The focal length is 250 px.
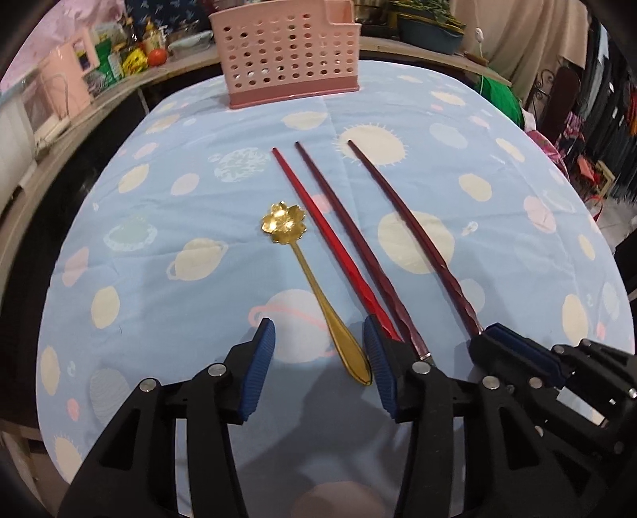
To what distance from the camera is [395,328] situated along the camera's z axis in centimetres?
12.2

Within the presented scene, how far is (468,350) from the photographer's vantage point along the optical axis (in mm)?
111

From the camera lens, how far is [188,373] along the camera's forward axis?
110mm

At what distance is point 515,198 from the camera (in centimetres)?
16.9

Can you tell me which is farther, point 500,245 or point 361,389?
point 500,245

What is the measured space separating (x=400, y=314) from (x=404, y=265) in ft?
0.103

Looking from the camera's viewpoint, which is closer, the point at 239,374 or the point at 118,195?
the point at 239,374

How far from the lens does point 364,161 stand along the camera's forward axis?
0.189 m

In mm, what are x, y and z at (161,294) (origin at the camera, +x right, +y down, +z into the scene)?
(-102, 23, 134)

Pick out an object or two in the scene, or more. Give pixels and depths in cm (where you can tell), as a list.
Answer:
- bright red chopstick (331, 239): 15.0 cm
- gold flower-bowl spoon (315, 287): 13.5 cm
- basket (285, 48)

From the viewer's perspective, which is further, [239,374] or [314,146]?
[314,146]

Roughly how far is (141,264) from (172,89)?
646 millimetres

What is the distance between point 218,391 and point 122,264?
0.148 meters

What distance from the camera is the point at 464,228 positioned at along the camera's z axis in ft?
0.501

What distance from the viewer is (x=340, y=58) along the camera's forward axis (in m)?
0.237

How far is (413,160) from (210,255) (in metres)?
0.179

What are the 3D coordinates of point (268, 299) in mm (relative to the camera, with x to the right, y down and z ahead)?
(-28, 22, 133)

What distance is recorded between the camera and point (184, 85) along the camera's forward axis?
45.6 centimetres
